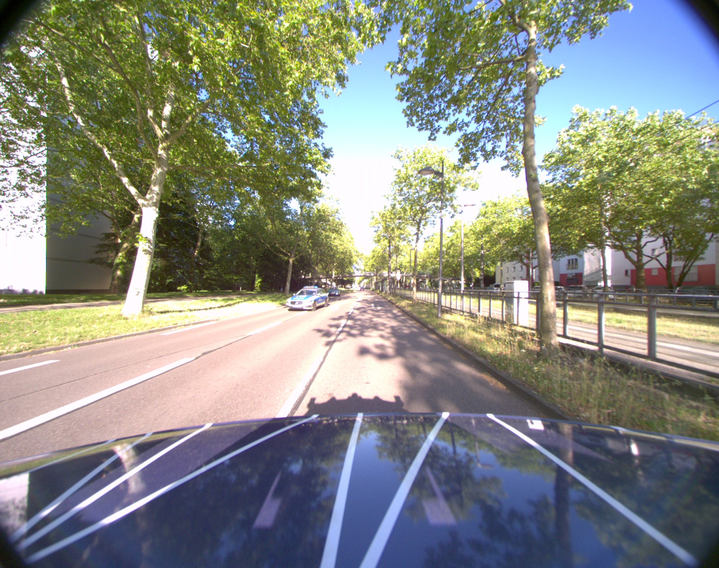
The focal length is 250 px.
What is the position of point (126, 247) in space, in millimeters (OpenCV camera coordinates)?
(-18636, -3124, 20089)

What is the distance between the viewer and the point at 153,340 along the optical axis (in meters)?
8.44

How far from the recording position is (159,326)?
9792 mm

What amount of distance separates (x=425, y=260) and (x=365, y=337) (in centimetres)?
5994

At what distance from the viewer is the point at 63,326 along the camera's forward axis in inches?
330

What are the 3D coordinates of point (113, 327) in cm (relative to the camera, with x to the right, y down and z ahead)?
(-878, 146, 897)

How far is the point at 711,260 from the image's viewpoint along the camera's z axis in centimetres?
3011

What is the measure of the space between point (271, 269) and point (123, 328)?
39.6m

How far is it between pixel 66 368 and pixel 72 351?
176 cm

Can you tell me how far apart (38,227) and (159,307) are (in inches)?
825

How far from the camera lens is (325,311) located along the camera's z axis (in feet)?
56.2

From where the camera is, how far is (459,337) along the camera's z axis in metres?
6.71

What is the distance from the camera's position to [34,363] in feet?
19.8

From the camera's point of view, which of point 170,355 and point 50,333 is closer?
point 170,355

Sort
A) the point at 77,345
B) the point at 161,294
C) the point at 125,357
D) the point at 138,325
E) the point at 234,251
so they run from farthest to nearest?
the point at 234,251
the point at 161,294
the point at 138,325
the point at 77,345
the point at 125,357

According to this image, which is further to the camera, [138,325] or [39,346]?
[138,325]

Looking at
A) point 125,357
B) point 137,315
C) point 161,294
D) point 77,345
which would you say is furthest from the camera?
point 161,294

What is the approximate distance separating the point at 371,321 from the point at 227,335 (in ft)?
19.7

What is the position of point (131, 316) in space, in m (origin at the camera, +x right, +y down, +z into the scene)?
(-9.11, 1.18, 10.01)

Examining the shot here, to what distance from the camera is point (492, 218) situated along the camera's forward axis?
27.4 metres

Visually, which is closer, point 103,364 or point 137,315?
point 103,364

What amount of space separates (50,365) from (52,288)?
90.9 ft

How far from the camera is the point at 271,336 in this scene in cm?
900
